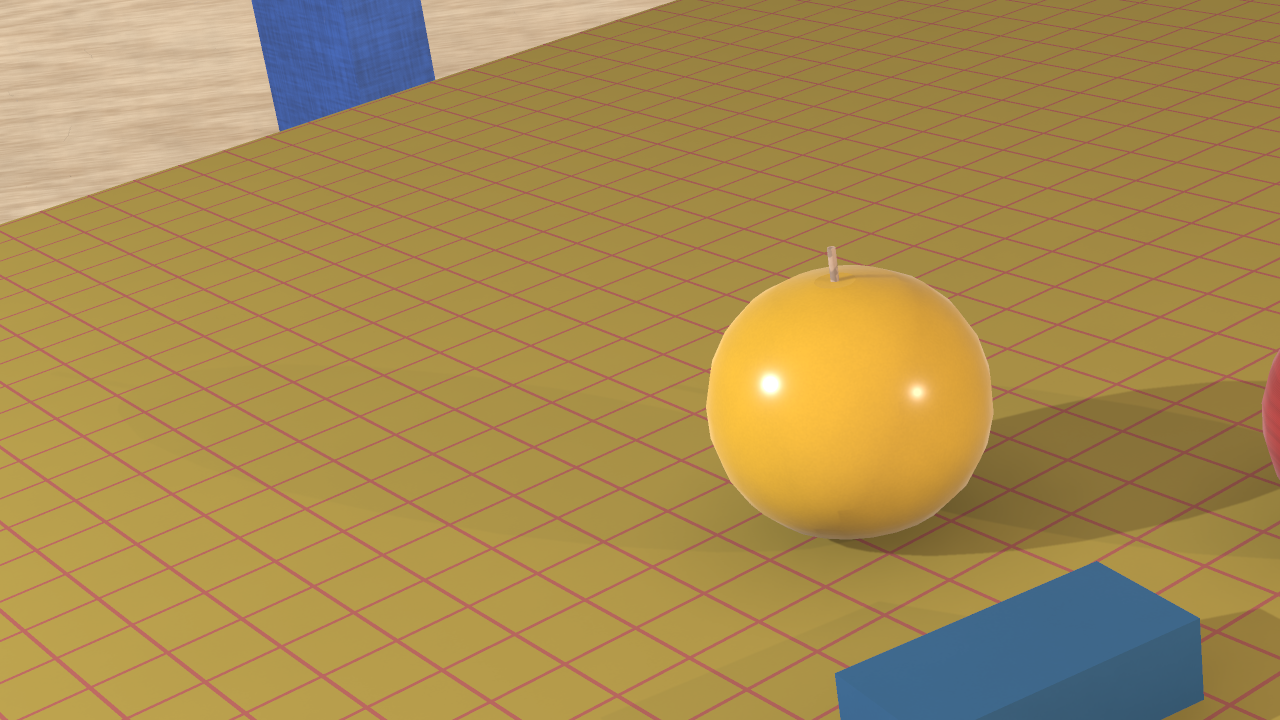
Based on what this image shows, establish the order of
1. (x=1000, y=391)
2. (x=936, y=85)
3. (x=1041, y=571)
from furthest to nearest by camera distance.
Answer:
(x=936, y=85), (x=1000, y=391), (x=1041, y=571)

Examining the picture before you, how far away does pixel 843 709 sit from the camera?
0.557 meters

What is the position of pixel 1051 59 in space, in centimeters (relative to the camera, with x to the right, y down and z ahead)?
(19.8, -14.4, 107.8)

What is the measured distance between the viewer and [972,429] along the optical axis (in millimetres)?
638

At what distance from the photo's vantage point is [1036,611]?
56.8 cm

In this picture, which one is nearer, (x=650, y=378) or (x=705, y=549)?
(x=705, y=549)

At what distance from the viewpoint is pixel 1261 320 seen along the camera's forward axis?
2.519 ft

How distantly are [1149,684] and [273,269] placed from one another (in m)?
0.510

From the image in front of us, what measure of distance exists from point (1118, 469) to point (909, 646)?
15.0cm

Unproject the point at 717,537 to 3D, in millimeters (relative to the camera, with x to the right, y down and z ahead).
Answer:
(23, 54, 680)

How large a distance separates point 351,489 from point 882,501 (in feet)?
0.659

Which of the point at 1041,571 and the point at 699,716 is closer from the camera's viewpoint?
the point at 699,716

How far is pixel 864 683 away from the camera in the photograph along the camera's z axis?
54.9 centimetres

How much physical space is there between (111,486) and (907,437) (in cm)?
30.1

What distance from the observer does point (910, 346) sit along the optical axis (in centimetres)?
62.7

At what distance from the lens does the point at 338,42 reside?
5.373 feet

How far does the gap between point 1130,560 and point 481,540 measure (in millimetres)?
200

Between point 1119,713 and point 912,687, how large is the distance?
0.052m

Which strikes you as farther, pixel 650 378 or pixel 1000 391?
pixel 650 378

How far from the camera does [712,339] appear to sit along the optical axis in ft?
2.694

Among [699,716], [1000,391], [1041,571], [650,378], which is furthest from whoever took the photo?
[650,378]

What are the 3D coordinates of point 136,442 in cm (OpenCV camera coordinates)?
(-18.2, 3.0, 81.0)

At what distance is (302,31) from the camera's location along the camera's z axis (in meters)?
1.679
